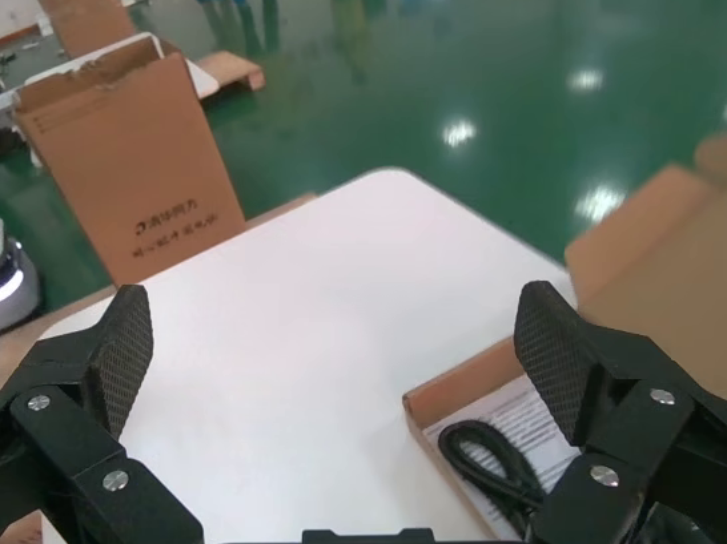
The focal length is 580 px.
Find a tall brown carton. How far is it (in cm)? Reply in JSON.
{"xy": [135, 156], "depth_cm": 153.1}
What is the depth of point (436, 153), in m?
2.338
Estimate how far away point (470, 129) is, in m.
2.392
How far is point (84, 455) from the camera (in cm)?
8.6
